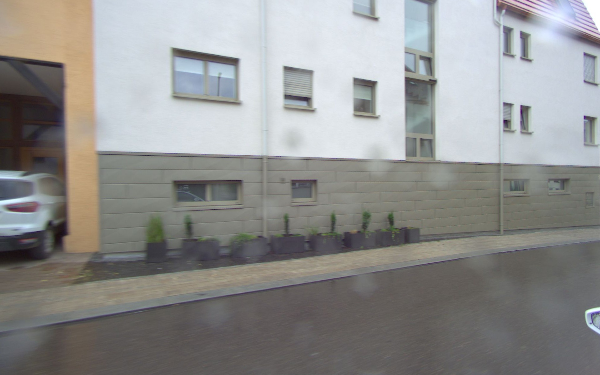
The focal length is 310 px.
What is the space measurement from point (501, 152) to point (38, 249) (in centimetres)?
1446

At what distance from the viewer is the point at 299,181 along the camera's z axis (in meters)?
8.36

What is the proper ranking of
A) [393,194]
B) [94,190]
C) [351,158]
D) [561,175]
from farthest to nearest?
1. [561,175]
2. [393,194]
3. [351,158]
4. [94,190]

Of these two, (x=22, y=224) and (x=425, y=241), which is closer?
(x=22, y=224)

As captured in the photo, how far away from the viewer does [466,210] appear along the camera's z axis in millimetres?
11091

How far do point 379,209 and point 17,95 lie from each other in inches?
444

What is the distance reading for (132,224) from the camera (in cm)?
656

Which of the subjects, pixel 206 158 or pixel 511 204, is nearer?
pixel 206 158

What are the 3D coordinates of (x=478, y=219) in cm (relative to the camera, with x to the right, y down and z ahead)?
(655, 108, 1144)

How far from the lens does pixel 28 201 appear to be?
18.8 feet

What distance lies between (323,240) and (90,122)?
598 cm

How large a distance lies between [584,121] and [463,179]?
32.0 ft

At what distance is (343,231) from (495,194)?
714cm

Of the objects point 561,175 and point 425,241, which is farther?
point 561,175

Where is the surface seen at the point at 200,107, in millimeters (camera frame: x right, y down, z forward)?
(-2356, -1849, 7149)

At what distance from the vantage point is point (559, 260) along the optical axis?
13.9 metres

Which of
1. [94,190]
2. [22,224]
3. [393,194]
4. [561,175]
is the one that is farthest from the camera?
[561,175]

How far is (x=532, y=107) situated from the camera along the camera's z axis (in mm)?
12841

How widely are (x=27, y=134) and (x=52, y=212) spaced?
5.98 metres

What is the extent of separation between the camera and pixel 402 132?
977 centimetres

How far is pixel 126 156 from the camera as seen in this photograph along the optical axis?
6511 millimetres

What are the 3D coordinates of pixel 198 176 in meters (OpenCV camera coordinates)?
(-2.40, -0.30, 7.14)

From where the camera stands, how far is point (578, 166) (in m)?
14.5
